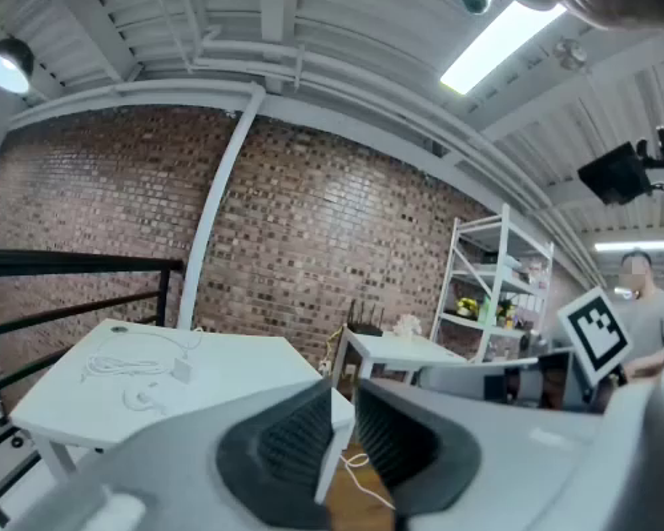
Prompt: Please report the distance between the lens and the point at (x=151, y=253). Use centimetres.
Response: I'd estimate 127.6cm.

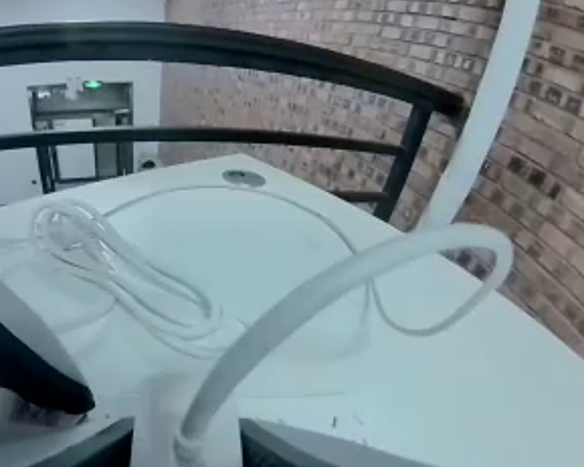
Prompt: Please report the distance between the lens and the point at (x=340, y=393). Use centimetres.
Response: I'd estimate 19.3cm.

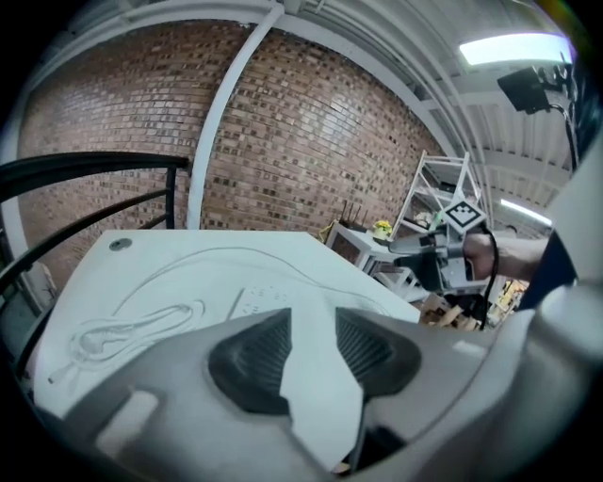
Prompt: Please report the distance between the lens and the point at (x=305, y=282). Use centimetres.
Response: I'd estimate 35.1cm.

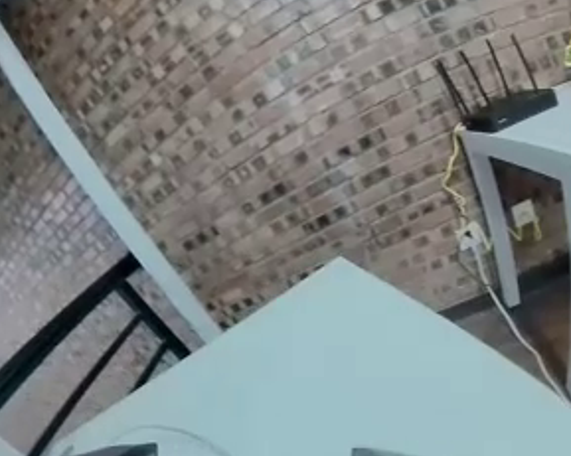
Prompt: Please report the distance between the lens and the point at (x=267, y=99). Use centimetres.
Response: I'd estimate 100.9cm.

